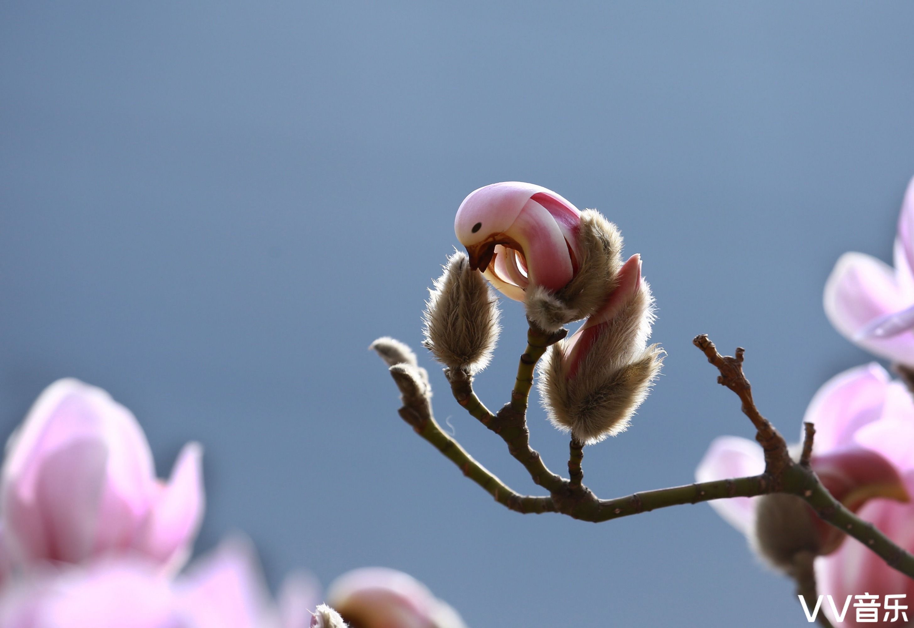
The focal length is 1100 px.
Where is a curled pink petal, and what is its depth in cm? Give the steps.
Position in the image: (175, 509)
Endpoints: (158, 560), (198, 444)
Span in the image = √((198 − 158)² + (560 − 444)²) = 123 px
Actual span ≈ 4.6 cm
Depth = focal length × actual span / span in the image = 1100 × 4.6 / 123 = 41.1 cm
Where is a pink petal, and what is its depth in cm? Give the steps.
Position in the image: (61, 505)
Endpoints: (35, 560), (91, 441)
Span in the image = √((91 − 35)² + (560 − 441)²) = 132 px
Actual span ≈ 4.8 cm
Depth = focal length × actual span / span in the image = 1100 × 4.8 / 132 = 40.0 cm
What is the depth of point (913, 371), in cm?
61.9
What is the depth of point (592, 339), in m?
0.552
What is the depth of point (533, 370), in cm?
58.0
